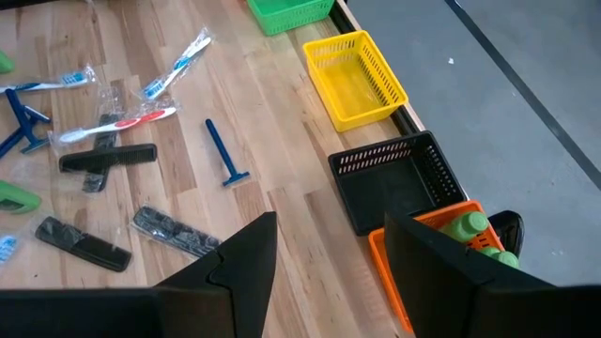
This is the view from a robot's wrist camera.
finger-to-black bin near x=392, y=174 gap:
36.3 cm
the orange bin near x=437, y=219 horizontal side vs hand:
right
claw tip to the green bottle near x=470, y=223 distance:
27.7 cm
the orange bin near x=437, y=219 distance from viewpoint:
37.9 cm
